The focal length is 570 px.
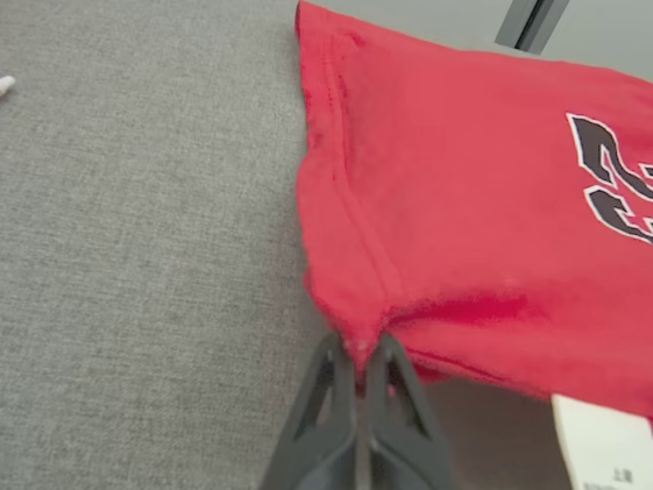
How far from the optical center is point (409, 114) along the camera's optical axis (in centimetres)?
25.3

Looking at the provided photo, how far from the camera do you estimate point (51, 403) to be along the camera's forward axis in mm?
155

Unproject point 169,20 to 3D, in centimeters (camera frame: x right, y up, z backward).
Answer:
(-8.1, 11.6, -31.6)

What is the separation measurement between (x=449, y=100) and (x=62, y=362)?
19.9cm

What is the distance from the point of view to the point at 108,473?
0.480 ft

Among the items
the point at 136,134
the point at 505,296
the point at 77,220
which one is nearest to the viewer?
the point at 505,296

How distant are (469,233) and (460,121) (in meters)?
0.084

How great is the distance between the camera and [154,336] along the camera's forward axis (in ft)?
0.573

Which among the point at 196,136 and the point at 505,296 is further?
the point at 196,136

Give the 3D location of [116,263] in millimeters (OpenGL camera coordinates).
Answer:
(-67, -7, -190)

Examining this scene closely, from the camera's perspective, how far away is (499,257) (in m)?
0.189

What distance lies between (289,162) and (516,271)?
107 millimetres

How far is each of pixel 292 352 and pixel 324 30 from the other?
197 mm

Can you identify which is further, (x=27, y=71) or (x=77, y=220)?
(x=27, y=71)

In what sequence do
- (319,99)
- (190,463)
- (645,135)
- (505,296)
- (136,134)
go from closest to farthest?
(190,463) → (505,296) → (136,134) → (319,99) → (645,135)

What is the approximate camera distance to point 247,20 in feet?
1.114

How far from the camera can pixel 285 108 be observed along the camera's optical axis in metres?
0.273

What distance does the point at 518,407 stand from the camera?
0.595ft

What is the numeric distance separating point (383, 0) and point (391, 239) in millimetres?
614

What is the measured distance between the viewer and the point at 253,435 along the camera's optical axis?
159 millimetres

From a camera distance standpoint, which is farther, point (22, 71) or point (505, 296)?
point (22, 71)

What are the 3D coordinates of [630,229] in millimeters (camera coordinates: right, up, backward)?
(131, 7, -237)

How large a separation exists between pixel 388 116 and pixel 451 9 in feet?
1.788
